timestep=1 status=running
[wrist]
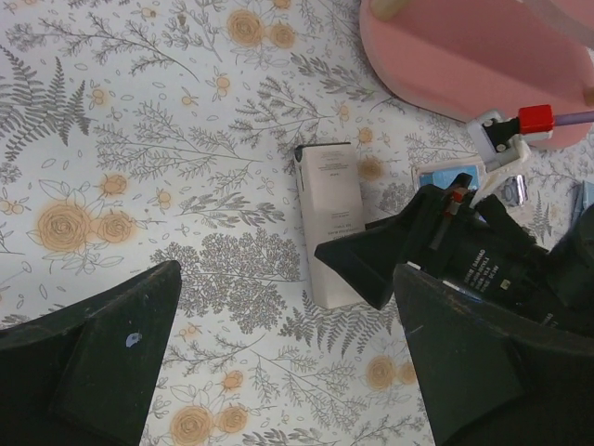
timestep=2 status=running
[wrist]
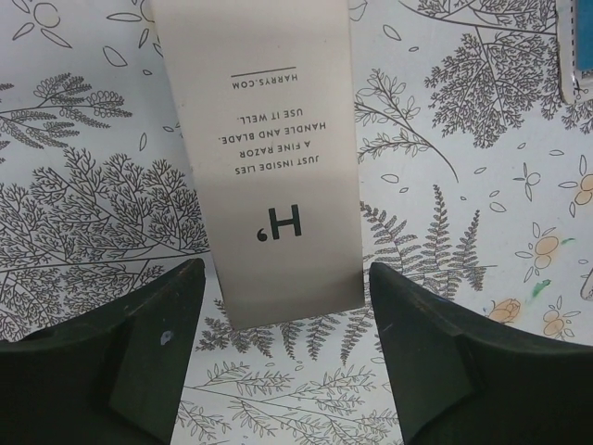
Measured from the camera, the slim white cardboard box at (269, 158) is 118 mm away.
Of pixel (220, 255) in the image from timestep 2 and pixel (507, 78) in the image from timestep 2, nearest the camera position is pixel (220, 255) in the image from timestep 2.
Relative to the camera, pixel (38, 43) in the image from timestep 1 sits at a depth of 315 mm.
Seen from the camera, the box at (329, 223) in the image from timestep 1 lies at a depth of 368 mm.
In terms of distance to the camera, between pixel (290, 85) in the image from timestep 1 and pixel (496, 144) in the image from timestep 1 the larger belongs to pixel (290, 85) in the image from timestep 1.
